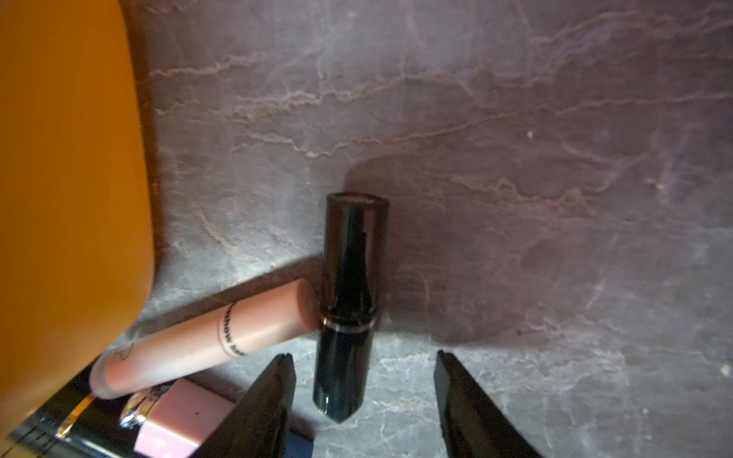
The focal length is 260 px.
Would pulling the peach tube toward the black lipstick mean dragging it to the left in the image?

no

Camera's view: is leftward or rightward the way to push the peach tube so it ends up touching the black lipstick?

rightward

